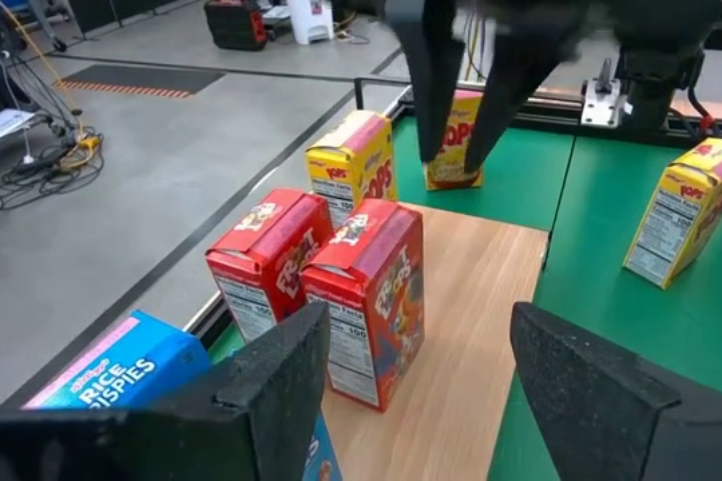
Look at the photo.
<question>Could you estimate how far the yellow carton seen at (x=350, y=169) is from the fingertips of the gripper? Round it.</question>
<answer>Roughly 0.22 meters.</answer>
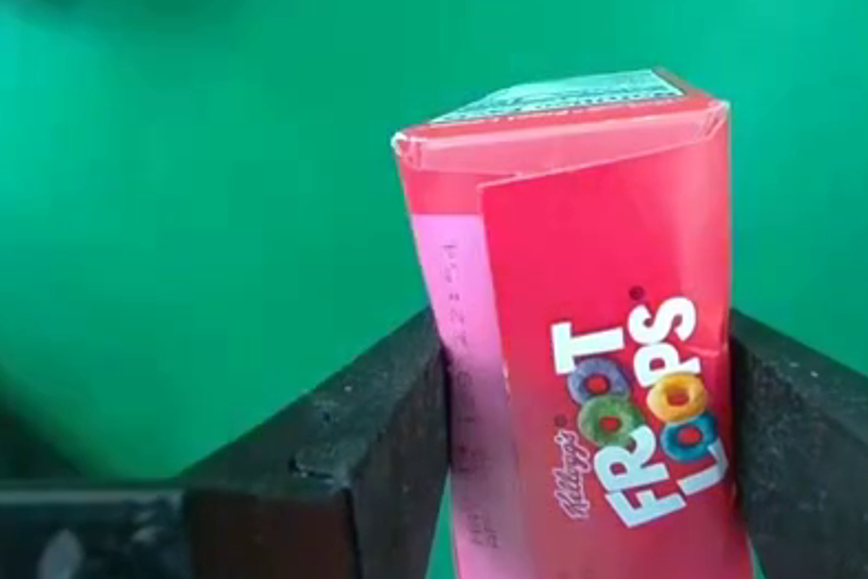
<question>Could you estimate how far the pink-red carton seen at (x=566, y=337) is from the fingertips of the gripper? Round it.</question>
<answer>Roughly 0.03 meters.</answer>
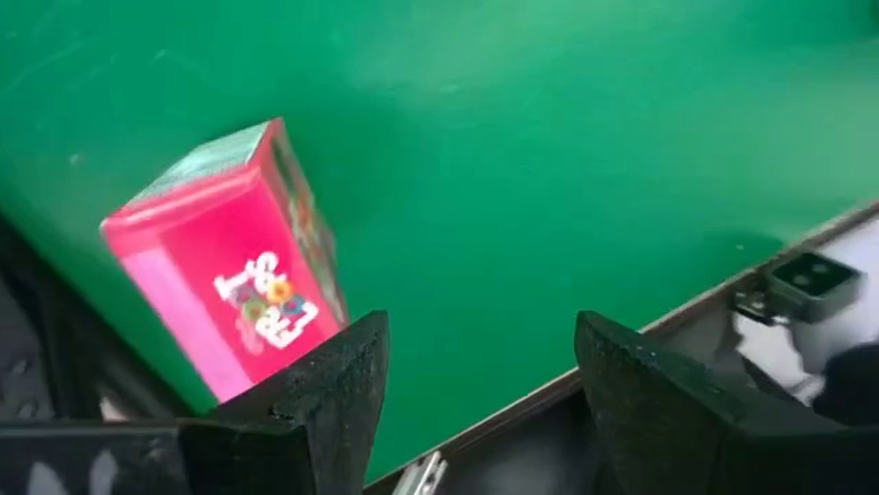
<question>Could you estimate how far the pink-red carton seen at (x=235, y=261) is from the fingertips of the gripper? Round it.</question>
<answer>Roughly 0.07 meters.</answer>
